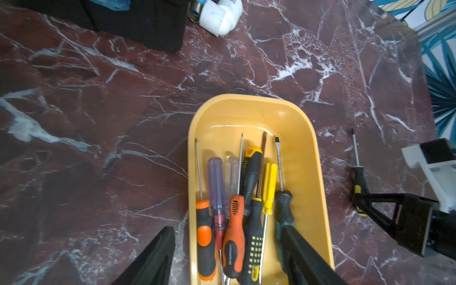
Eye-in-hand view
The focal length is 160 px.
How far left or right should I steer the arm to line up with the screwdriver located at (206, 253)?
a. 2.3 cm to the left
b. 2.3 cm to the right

a. 2.3 cm to the left

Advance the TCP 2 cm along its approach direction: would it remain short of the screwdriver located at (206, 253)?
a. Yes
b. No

a. Yes

